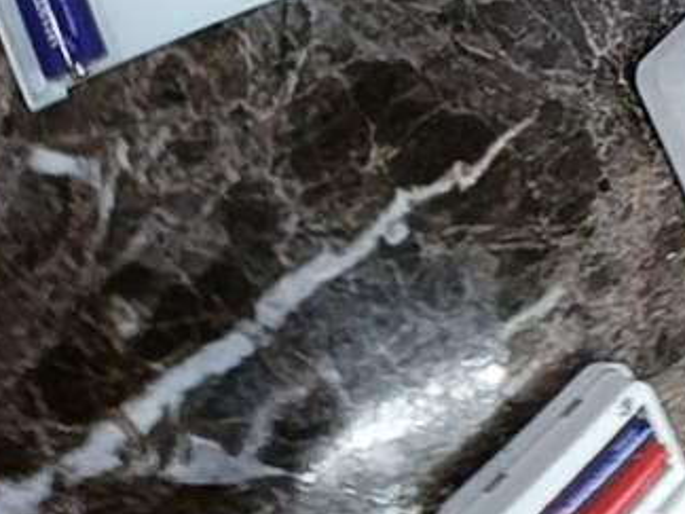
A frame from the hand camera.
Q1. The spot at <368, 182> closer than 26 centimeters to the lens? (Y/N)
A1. Y

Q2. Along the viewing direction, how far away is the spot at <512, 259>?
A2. It's roughly 13.9 centimeters from the lens.

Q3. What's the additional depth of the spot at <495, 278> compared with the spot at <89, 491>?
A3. Just about 2.7 centimeters.

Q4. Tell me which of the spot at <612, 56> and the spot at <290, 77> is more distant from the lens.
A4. It would be the spot at <612, 56>.

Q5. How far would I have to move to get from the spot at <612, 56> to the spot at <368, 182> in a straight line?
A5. 6.5 centimeters

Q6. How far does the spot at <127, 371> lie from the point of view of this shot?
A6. Roughly 11.1 centimeters from the viewpoint.

